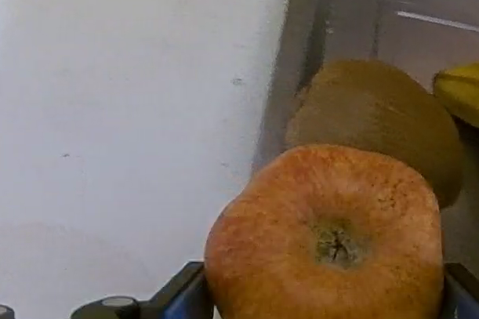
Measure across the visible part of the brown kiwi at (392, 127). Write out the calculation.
Real size ≈ 6.2 cm
Edges: (302, 92), (462, 155)
Size in pixels = √((462 - 302)² + (155 - 92)²) = 172 px
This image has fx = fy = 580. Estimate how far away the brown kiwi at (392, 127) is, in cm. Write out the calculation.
Distance = focal length · real size / size in pixels = 580 · 6.2 / 172 = 20.9 cm
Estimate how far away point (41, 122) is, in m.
0.218
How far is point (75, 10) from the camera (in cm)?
25.5
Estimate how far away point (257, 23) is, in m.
0.274
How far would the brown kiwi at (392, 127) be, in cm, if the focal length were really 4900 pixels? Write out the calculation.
Distance = focal length · real size / size in pixels = 4900 · 6.2 / 172 = 176.6 cm
